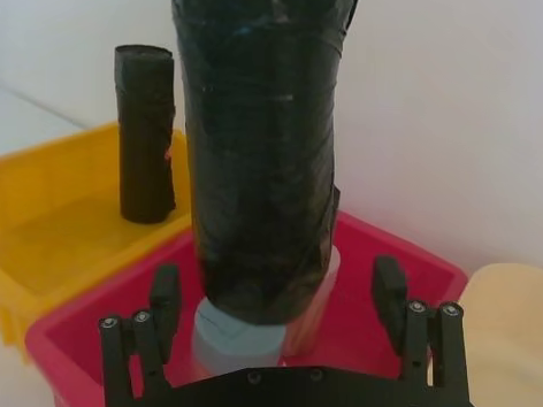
pixel (45,117) range from camera: 23.9 inches.
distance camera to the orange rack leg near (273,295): Not in the image.
